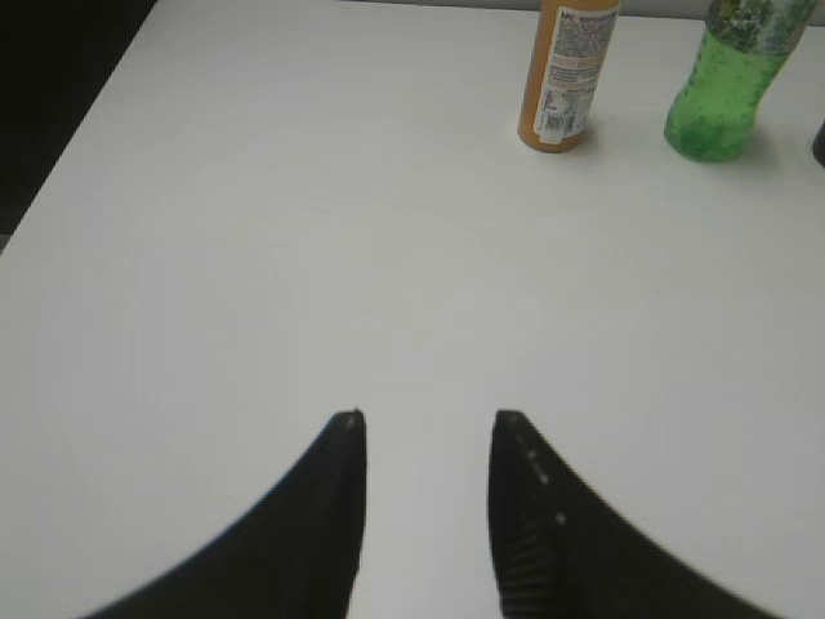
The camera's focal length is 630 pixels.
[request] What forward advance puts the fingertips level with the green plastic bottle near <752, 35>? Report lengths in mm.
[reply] 340
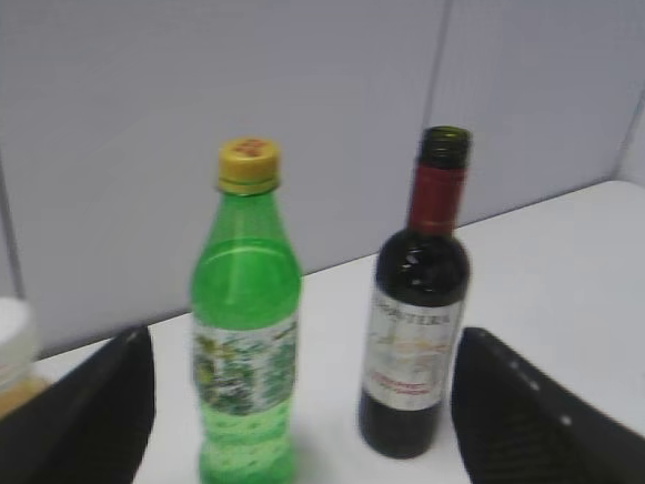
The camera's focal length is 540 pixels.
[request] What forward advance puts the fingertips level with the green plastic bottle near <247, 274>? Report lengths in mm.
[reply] 132
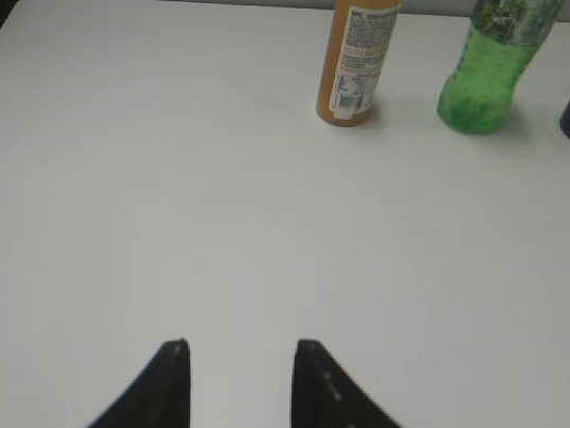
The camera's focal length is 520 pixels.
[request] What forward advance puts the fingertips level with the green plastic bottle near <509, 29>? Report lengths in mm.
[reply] 340
